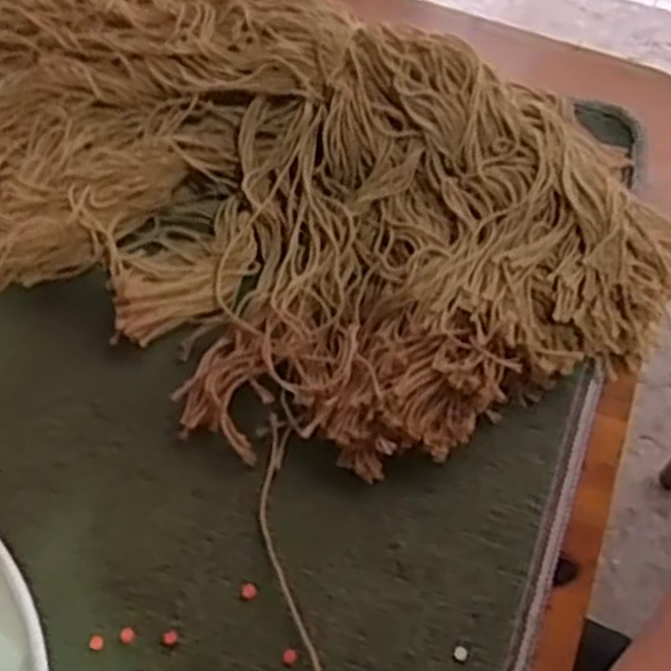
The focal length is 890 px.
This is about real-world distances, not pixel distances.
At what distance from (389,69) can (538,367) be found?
161 mm

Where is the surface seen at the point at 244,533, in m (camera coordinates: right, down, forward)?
(-0.040, 0.086, 0.391)

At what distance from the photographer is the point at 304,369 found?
0.414 m

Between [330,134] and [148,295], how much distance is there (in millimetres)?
120

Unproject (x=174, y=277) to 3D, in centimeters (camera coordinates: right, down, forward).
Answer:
(-8.1, -3.0, 44.4)

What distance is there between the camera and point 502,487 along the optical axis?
0.410 m

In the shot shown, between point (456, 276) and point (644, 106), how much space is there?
239mm

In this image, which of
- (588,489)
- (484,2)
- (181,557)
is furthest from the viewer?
(484,2)

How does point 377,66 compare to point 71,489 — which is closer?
point 71,489

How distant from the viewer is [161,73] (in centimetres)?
44.5

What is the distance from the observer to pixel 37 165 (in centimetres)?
44.9

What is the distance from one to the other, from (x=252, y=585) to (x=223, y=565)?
15 millimetres

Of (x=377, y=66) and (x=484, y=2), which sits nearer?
(x=377, y=66)

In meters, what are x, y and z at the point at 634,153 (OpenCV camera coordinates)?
(0.169, -0.103, 0.508)

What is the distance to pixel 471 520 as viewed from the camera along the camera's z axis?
401 mm

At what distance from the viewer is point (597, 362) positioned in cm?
44.2

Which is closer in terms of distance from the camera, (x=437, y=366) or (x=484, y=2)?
(x=437, y=366)

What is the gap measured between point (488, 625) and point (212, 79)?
28.6 cm

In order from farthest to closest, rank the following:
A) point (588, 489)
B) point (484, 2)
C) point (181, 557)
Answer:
point (484, 2)
point (588, 489)
point (181, 557)

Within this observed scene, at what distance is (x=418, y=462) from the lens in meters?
0.410

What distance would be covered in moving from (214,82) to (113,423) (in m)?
0.174

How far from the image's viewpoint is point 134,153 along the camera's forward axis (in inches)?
17.27

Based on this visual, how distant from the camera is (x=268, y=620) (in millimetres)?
373
